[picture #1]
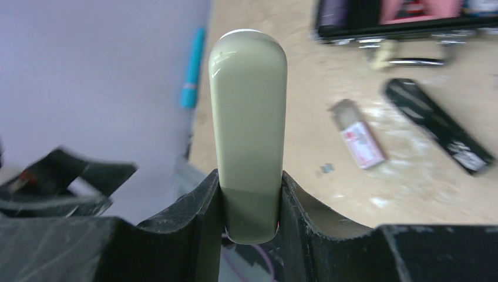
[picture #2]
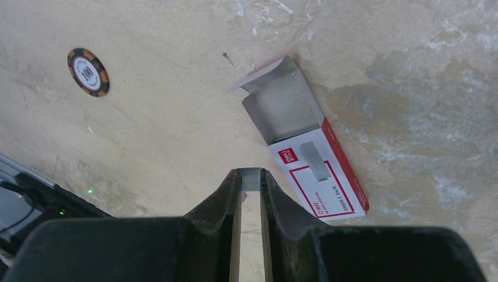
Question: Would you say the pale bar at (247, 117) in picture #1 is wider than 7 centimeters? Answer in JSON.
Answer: {"result": false}

